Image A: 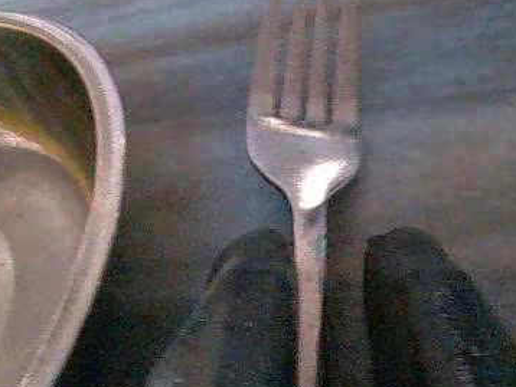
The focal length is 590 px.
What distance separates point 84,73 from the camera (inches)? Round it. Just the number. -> 4
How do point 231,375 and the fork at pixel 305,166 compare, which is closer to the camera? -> point 231,375
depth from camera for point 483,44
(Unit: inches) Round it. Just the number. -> 5
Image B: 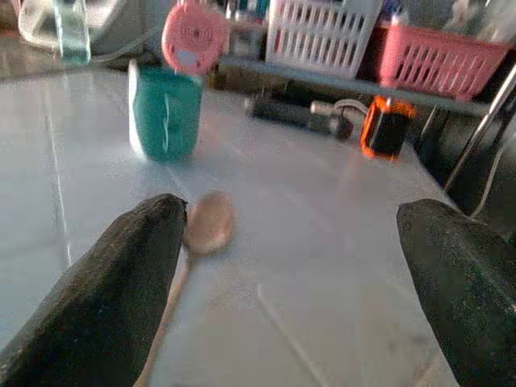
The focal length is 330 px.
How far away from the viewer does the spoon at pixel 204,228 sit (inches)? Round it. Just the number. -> 10
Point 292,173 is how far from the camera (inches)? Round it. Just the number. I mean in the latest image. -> 17
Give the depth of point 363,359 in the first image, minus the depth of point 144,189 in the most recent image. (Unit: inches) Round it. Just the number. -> -9
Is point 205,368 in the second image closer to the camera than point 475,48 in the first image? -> No
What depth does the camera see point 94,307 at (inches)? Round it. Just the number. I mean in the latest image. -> 2
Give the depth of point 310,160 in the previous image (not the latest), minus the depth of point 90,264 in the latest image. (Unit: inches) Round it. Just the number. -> 2
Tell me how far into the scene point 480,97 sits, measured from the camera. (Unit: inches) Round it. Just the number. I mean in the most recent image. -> 30
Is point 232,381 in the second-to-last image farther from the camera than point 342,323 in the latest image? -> No
